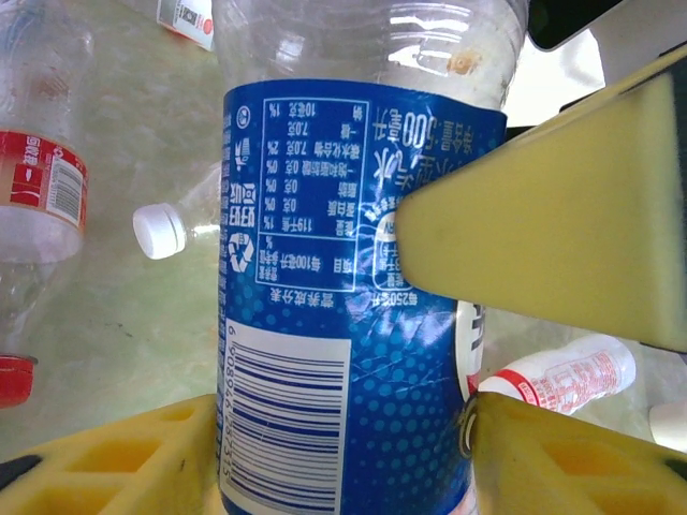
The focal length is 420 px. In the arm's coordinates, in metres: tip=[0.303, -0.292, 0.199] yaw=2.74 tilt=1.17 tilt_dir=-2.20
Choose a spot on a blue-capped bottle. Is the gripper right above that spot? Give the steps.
Blue-capped bottle: at (359, 101)
Going straight down, the gripper lands at: (348, 389)
Offset right in the picture: about -0.026 m (as if seen from straight overhead; perspective puts the point's pixel right of the landing spot)
Offset up in the picture: about 0.026 m
Picture right, in the arm's axes = (cos(yaw), sin(yaw)) = (cos(2.74), sin(2.74)) = (-0.920, 0.391)
Picture up, in the arm's axes = (-sin(yaw), cos(yaw)) = (-0.391, -0.920)
Move = offset right * picture right + offset up * picture up = -0.026 * (-0.920, 0.391) + 0.026 * (-0.391, -0.920) = (0.014, -0.034) m
New position = tip + move = (0.303, -0.292) + (0.014, -0.034) = (0.317, -0.326) m
Distance to move = sqrt(0.014^2 + (-0.034)^2) = 0.037 m
Lined up (within 0.02 m)? 0.037 >= 0.02, so no
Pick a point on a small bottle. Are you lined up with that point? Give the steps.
Small bottle: at (595, 367)
Going straight down, the gripper lands at: (348, 389)
Offset right in the picture: about 0.303 m
Offset up in the picture: about 0.098 m
Picture right, in the arm's axes = (cos(yaw), sin(yaw)) = (cos(2.74), sin(2.74)) = (-0.920, 0.391)
Picture up, in the arm's axes = (-sin(yaw), cos(yaw)) = (-0.391, -0.920)
Move = offset right * picture right + offset up * picture up = 0.303 * (-0.920, 0.391) + 0.098 * (-0.391, -0.920) = (-0.317, 0.028) m
New position = tip + move = (0.303, -0.292) + (-0.317, 0.028) = (-0.014, -0.264) m
Distance to move = sqrt((-0.317)^2 + 0.028^2) = 0.318 m
Lined up (within 0.02 m)? 0.318 >= 0.02, so no
